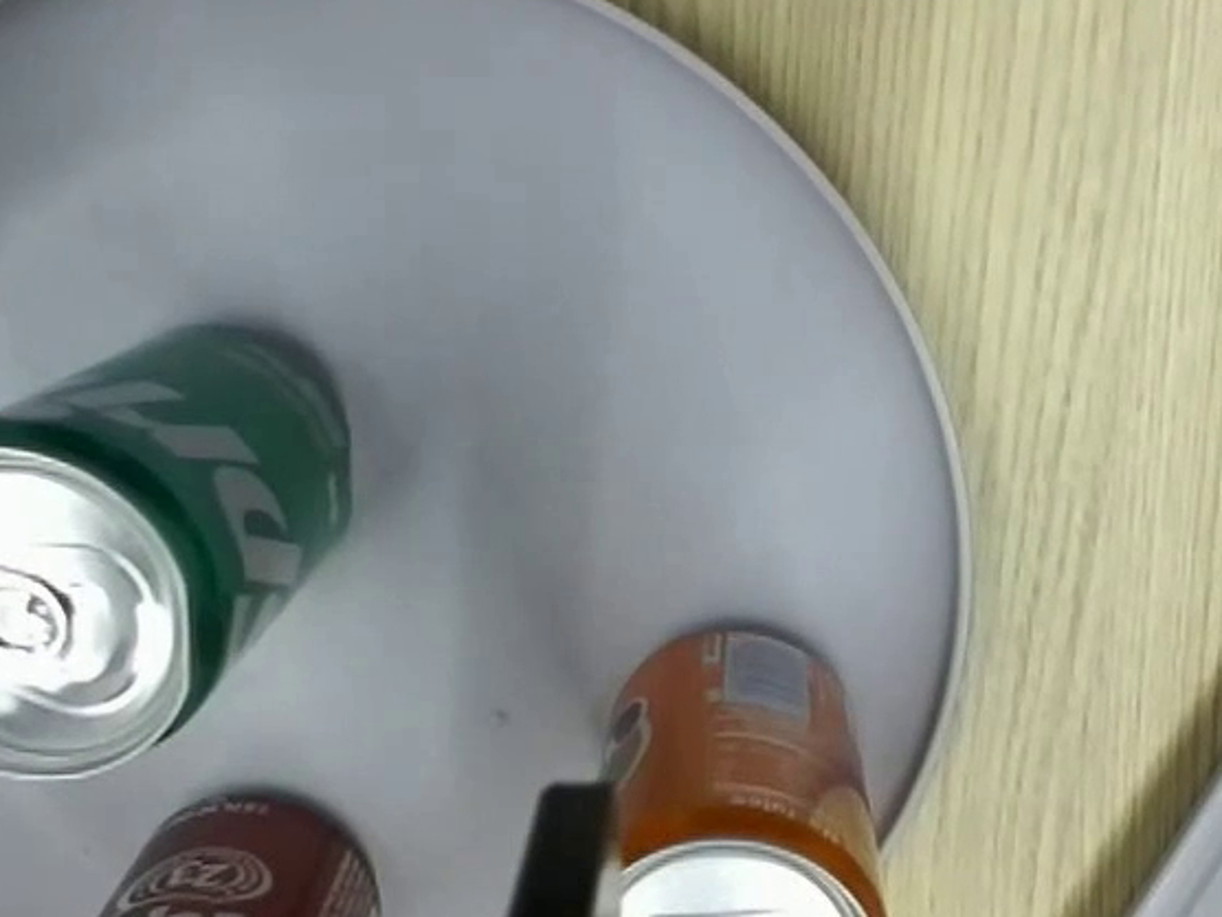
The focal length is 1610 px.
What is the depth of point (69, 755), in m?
0.257
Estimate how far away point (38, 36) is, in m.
0.314
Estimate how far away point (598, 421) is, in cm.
34.6
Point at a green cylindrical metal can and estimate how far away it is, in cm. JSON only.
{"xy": [86, 546], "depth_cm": 24.5}
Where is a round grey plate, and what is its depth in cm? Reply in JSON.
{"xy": [330, 133], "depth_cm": 32.4}
